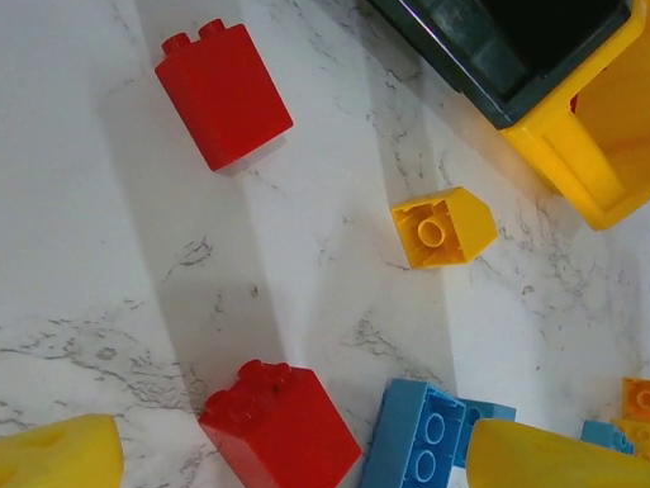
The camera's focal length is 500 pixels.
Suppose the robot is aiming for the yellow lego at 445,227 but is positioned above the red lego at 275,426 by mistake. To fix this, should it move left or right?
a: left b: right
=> b
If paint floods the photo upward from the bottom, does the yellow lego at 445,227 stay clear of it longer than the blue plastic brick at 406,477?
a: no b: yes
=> b
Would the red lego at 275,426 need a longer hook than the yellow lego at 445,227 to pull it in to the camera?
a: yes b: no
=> b
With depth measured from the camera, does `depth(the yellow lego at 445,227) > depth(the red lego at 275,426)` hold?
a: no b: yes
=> b
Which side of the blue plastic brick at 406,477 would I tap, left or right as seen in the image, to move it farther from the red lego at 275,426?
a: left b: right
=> a
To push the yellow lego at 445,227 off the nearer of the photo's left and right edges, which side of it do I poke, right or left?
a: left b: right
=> a
